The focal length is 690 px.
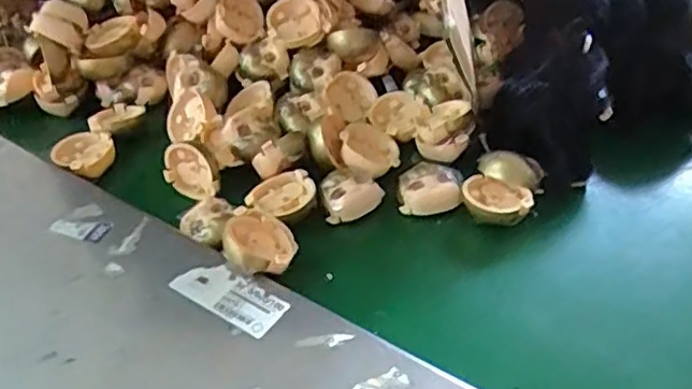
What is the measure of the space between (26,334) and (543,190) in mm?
370

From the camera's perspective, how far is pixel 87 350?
42.2 centimetres

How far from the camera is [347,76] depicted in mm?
612

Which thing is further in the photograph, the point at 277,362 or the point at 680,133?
the point at 680,133

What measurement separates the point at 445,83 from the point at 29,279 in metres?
0.362

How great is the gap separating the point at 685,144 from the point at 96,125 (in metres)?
0.493

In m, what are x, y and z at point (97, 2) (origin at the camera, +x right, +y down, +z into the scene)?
(-0.233, -0.180, 0.648)

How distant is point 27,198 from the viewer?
0.531 m

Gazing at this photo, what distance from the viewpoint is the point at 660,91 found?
1.784 feet

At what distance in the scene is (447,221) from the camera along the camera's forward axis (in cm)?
51.9

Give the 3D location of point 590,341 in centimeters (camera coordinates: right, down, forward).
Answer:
(15.3, 9.2, 43.2)

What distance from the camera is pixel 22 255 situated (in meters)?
0.483

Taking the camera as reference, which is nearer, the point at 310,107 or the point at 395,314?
the point at 395,314

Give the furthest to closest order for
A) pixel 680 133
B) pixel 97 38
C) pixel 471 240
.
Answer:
1. pixel 97 38
2. pixel 680 133
3. pixel 471 240

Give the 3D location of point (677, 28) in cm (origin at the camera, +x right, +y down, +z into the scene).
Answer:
(26.9, -13.5, 56.1)

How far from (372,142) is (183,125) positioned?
0.164m

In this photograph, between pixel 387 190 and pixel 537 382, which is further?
pixel 387 190

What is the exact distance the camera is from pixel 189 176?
1.789ft

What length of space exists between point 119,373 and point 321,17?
1.165 feet

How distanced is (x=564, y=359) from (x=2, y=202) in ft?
1.382

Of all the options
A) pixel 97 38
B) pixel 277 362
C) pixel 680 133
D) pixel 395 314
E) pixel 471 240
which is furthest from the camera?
pixel 97 38

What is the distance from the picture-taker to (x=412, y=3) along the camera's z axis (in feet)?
2.356

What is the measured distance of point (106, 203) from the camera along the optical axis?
0.512 metres
